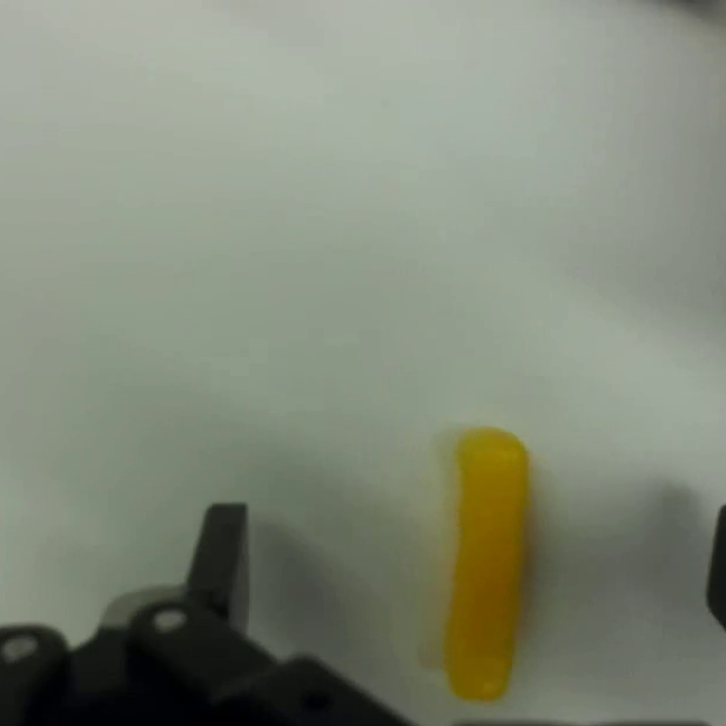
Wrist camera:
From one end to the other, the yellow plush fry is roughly 0.05 m.
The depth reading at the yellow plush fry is 0.16 m.
